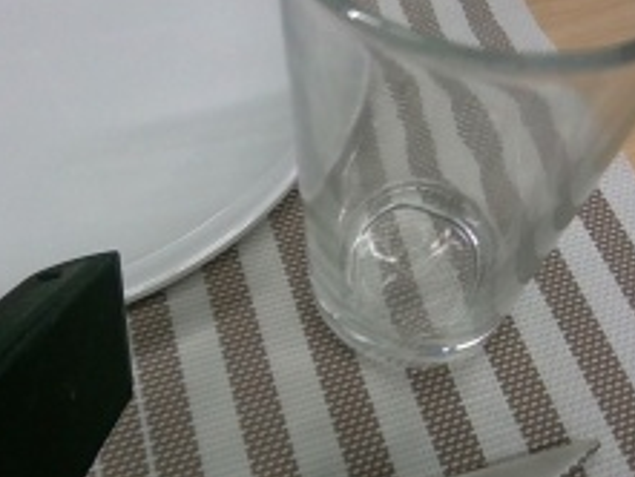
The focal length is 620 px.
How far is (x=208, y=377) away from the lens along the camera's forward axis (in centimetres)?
16.4

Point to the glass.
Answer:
(449, 168)

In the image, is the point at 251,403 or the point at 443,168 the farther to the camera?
the point at 251,403

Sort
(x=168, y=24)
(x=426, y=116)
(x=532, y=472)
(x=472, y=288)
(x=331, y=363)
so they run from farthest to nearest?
(x=168, y=24) > (x=331, y=363) > (x=532, y=472) > (x=472, y=288) > (x=426, y=116)

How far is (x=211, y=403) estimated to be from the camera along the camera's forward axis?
0.160 m

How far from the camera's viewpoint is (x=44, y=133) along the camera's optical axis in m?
0.201

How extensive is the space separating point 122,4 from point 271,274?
11.9cm

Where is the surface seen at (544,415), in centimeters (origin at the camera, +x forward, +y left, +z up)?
(15.8, -5.9, -4.6)

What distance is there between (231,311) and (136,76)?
0.092 metres

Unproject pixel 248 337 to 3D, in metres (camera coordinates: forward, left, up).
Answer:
(0.169, 0.019, -0.027)

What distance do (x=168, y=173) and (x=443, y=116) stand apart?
12.7 cm

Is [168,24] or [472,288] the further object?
[168,24]

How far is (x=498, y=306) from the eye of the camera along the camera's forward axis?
128mm

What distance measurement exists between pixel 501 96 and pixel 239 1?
16.9cm

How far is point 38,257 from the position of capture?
0.178m

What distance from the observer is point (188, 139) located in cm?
19.8

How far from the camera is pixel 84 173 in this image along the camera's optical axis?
19.3cm

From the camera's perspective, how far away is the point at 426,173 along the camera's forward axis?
0.090 m
